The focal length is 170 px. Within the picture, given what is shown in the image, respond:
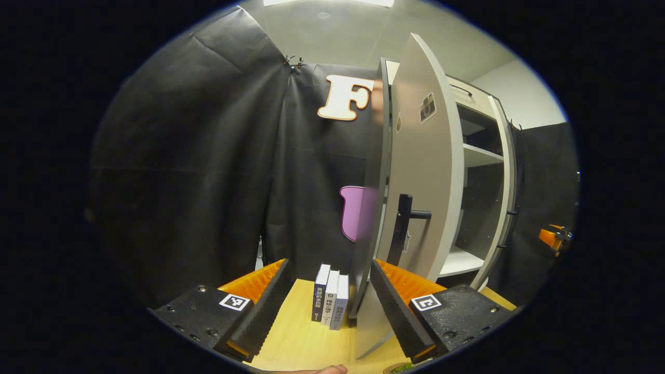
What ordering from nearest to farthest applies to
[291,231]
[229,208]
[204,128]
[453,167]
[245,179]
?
1. [453,167]
2. [204,128]
3. [229,208]
4. [245,179]
5. [291,231]

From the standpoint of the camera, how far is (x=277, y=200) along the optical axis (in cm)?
64.5

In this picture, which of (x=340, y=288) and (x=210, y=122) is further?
(x=340, y=288)

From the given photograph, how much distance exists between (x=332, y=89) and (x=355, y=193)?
22.89 inches

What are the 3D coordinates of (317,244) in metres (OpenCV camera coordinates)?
(-0.070, 0.288, 0.722)

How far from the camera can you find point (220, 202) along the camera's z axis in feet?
1.26

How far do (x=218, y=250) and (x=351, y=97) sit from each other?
862 mm

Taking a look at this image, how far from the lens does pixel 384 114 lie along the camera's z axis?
1.143 feet

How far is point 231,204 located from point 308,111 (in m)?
0.56

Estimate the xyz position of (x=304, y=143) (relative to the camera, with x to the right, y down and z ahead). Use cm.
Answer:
(-12.0, -22.7, 68.9)

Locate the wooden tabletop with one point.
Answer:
(301, 337)

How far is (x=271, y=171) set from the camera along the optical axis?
0.63 meters

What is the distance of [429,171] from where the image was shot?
0.532 ft

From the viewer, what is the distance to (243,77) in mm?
376

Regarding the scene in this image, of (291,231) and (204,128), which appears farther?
(291,231)

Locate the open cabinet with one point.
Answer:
[476, 156]

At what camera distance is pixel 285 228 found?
0.67 meters

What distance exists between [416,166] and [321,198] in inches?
21.07

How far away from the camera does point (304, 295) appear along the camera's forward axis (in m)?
0.61
